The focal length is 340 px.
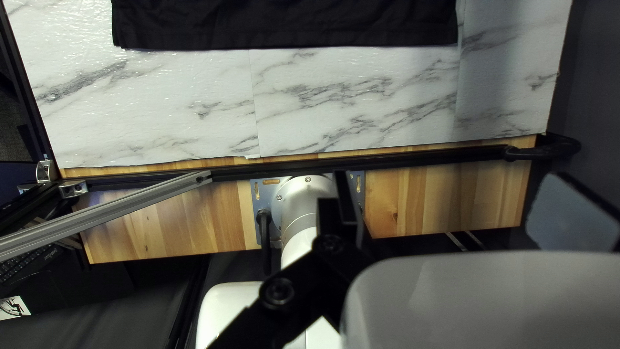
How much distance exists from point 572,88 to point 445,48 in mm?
231

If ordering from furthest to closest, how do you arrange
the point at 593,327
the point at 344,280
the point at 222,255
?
1. the point at 222,255
2. the point at 344,280
3. the point at 593,327

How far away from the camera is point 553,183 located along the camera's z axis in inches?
5.38

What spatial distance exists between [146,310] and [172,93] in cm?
69.9

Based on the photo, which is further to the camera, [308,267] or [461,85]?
[461,85]

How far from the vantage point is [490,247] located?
0.638m

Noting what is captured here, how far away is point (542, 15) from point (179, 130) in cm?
55.2

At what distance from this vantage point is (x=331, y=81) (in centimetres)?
50.0

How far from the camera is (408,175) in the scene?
1.858 feet

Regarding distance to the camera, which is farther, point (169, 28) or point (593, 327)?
point (169, 28)

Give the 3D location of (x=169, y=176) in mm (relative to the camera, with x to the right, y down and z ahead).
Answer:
(-204, -1, 532)

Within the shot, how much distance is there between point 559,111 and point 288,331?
0.651m

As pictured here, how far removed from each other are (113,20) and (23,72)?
0.151m

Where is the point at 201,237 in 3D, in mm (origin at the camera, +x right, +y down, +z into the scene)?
(-170, 105, 585)

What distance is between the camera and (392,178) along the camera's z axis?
1.857 ft

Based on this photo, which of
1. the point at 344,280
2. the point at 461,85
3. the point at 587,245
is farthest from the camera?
the point at 461,85

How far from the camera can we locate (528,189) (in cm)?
58.5

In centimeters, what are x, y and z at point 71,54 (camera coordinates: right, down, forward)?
(-31.1, -16.7, 46.4)

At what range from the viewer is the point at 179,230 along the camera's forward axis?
0.578 meters

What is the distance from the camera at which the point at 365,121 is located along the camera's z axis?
0.525 m

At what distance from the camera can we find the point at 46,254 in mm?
758

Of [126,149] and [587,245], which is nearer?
[587,245]

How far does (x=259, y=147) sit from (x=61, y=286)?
652mm
